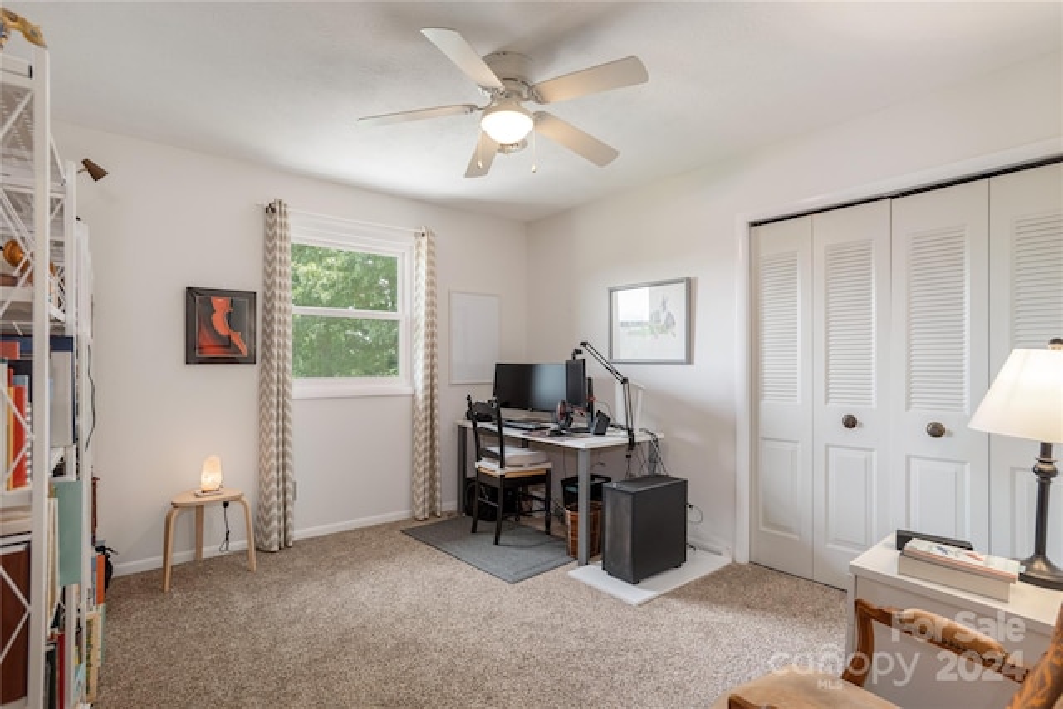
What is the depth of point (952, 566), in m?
1.516
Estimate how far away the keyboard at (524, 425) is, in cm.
406.1
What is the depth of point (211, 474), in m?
3.123
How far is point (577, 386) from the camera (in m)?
3.804
